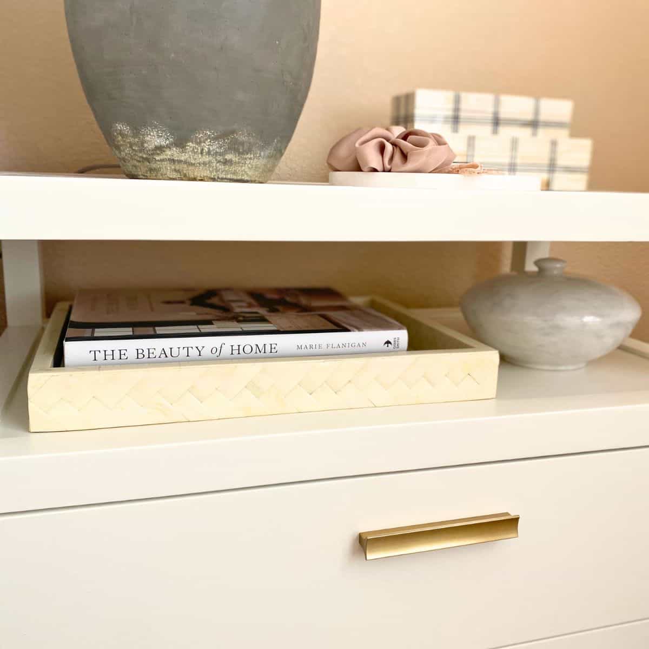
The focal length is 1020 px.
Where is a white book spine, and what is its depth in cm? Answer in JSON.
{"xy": [232, 347], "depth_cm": 82.5}
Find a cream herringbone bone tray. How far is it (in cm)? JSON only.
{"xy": [257, 382], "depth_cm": 80.1}
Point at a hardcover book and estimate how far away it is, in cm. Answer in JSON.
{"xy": [221, 324], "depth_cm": 86.6}
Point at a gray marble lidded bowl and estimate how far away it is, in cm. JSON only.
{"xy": [549, 317], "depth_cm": 92.9}
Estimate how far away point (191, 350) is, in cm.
81.4
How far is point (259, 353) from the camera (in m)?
0.832
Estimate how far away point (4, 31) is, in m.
1.011
